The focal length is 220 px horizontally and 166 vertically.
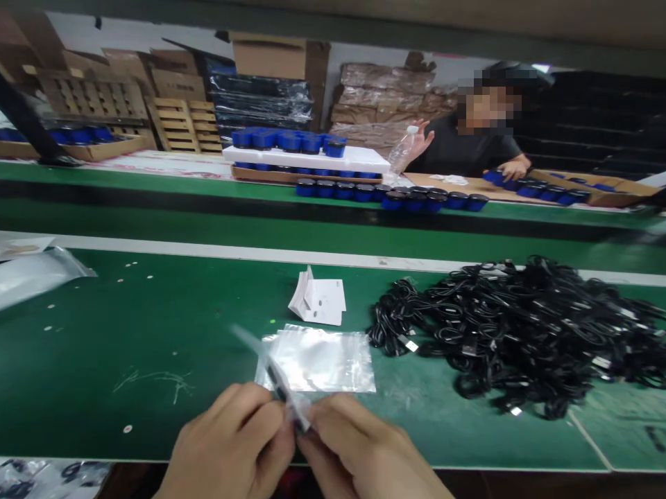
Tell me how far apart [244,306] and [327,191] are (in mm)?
516

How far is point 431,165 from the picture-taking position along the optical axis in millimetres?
1049

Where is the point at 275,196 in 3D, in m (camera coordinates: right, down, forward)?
(-0.171, -0.206, 0.624)

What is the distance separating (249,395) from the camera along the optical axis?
0.163 m

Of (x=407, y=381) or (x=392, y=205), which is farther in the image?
(x=392, y=205)

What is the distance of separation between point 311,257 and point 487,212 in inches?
26.94

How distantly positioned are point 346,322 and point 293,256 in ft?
0.595

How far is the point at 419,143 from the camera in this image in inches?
30.79

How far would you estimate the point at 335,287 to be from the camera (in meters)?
0.356

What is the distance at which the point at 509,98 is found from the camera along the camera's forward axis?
2.465 feet

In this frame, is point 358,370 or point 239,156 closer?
point 358,370

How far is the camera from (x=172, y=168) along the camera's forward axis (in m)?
0.702

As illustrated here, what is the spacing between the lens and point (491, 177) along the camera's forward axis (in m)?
0.829

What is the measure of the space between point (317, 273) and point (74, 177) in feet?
2.733

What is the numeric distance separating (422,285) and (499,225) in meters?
0.640

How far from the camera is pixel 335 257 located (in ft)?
1.384

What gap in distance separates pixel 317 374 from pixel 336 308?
10.7cm

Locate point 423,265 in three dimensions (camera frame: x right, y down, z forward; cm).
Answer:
(17.6, 4.1, 44.4)

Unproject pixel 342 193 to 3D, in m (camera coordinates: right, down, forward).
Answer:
(0.028, -0.230, 0.677)

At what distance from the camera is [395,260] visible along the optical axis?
0.444 meters
